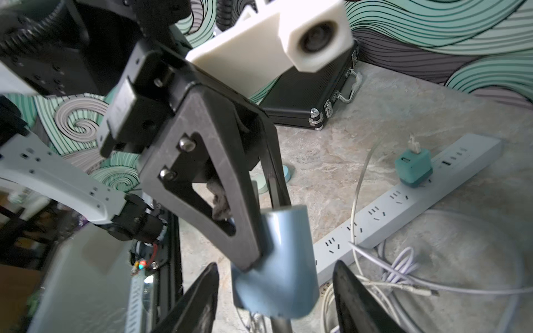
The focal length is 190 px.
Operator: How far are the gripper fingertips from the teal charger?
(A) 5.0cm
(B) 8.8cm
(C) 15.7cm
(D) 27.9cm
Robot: D
